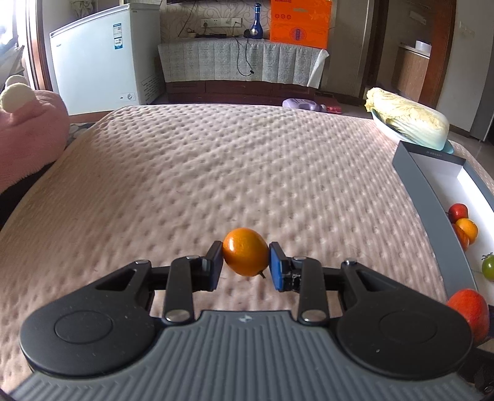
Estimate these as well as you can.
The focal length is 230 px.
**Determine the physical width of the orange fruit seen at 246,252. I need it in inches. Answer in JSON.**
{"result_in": 1.2}

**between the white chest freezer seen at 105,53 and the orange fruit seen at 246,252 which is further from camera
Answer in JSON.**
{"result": "white chest freezer"}

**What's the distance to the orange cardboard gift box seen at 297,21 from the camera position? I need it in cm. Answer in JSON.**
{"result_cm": 121.8}

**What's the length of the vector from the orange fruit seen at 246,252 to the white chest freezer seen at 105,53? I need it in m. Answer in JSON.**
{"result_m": 1.790}

